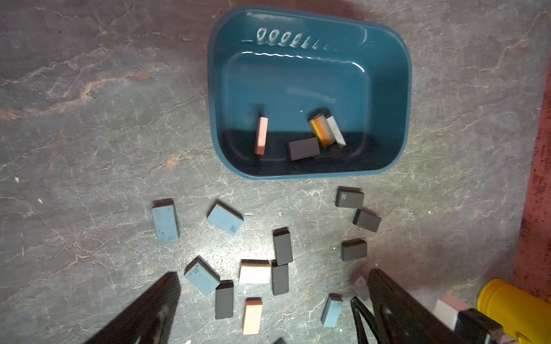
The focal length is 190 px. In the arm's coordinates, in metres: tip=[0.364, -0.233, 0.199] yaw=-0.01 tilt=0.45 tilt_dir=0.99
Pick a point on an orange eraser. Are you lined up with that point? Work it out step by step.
Orange eraser: at (263, 121)
Spot straight below the gripper: (240, 196)
Offset right in the picture ≈ 0.028 m
Offset up in the picture ≈ 0.094 m
Picture right, in the arm's axes = (cos(yaw), sin(yaw)) = (cos(-0.01), sin(-0.01)) = (1.000, -0.010)
Picture up, in the arm's axes = (-sin(yaw), cos(yaw)) = (0.010, 1.000)
Move = offset right × picture right + offset up × picture up = 0.028 × (1.000, -0.010) + 0.094 × (0.010, 1.000) = (0.029, 0.094) m
New position = tip + move = (0.364, -0.233) + (0.029, 0.094) = (0.393, -0.139) m
Length of the move = √(0.029² + 0.094²) = 0.098 m
Lined up (within 0.02 m)? 0.098 ≥ 0.02, so no
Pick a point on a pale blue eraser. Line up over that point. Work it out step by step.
Pale blue eraser: at (163, 213)
Spot straight below the gripper: (240, 196)
Offset right in the picture ≈ -0.096 m
Offset up in the picture ≈ -0.012 m
Picture right, in the arm's axes = (cos(yaw), sin(yaw)) = (cos(-0.01), sin(-0.01)) = (1.000, -0.010)
Picture up, in the arm's axes = (-sin(yaw), cos(yaw)) = (0.010, 1.000)
Move = offset right × picture right + offset up × picture up = -0.096 × (1.000, -0.010) + (-0.012) × (0.010, 1.000) = (-0.096, -0.011) m
New position = tip + move = (0.364, -0.233) + (-0.096, -0.011) = (0.268, -0.244) m
Length of the move = √((-0.096)² + (-0.011)²) = 0.097 m
Lined up to begin with (within 0.02 m)? 0.097 ≥ 0.02, so no
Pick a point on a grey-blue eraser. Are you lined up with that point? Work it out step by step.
Grey-blue eraser: at (333, 306)
Spot straight below the gripper: (240, 196)
Offset right in the picture ≈ 0.150 m
Offset up in the picture ≈ -0.184 m
Picture right, in the arm's axes = (cos(yaw), sin(yaw)) = (cos(-0.01), sin(-0.01)) = (1.000, -0.010)
Picture up, in the arm's axes = (-sin(yaw), cos(yaw)) = (0.010, 1.000)
Move = offset right × picture right + offset up × picture up = 0.150 × (1.000, -0.010) + (-0.184) × (0.010, 1.000) = (0.148, -0.185) m
New position = tip + move = (0.364, -0.233) + (0.148, -0.185) = (0.512, -0.418) m
Length of the move = √(0.148² + (-0.185)²) = 0.237 m
Lined up (within 0.02 m)? 0.237 ≥ 0.02, so no
